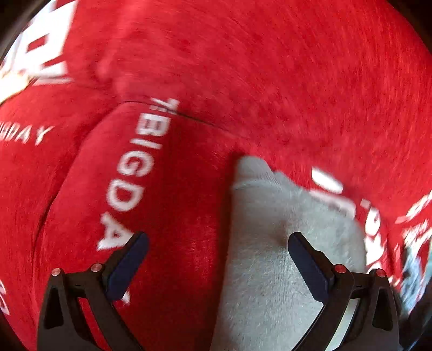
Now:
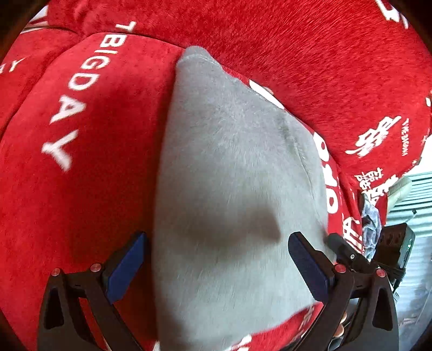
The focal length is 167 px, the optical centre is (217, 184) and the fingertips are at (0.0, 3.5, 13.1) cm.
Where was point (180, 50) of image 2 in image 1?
[236, 145]
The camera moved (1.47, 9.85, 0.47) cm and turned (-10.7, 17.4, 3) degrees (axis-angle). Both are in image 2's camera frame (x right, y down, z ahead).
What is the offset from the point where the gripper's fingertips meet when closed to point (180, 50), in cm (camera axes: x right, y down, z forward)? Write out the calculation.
In image 1: (236, 145)
Lens distortion: too large to triangulate
Depth by eye ~ 16.4 cm
Right of the camera ~ -4.8 cm
Down from the camera ~ -17.6 cm
Offset = (right, down, depth) - fingertips = (-4.8, -17.6, 16.4) - (0.0, 3.5, 13.1) = (-4.8, -21.1, 3.3) cm
Between the fingers? no
